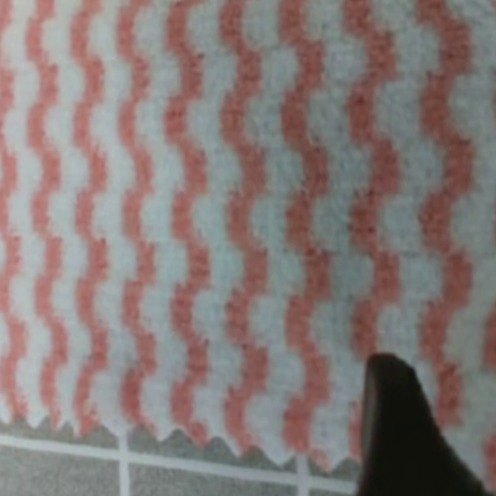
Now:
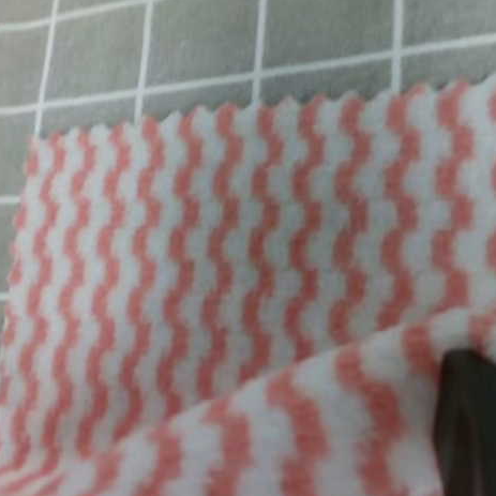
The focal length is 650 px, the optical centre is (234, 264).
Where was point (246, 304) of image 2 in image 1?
out of view
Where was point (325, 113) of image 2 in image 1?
out of view
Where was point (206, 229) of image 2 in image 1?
out of view
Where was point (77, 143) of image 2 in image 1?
out of view
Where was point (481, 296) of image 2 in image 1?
out of view
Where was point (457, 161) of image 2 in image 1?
out of view
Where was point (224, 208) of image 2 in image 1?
out of view
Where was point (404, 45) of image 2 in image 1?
out of view
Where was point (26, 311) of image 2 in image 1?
out of view
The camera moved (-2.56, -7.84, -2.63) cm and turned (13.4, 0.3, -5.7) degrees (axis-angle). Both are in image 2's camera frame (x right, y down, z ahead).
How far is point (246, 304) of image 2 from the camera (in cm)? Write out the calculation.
Same point in image 1: out of view, so can't triangulate
Depth by eye ≈ 20.6 cm
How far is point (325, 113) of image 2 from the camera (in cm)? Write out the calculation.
Same point in image 1: out of view, so can't triangulate
Depth by eye ≈ 21.0 cm
